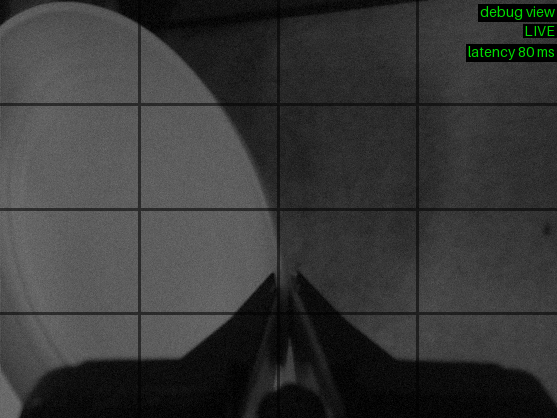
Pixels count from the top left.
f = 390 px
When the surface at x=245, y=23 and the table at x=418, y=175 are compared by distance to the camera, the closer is the table at x=418, y=175.
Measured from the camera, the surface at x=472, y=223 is 19.4cm away.
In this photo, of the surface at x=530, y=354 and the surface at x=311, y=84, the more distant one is the surface at x=311, y=84.
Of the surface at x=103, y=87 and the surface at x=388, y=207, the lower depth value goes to the surface at x=103, y=87.
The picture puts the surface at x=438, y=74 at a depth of 20.3cm.
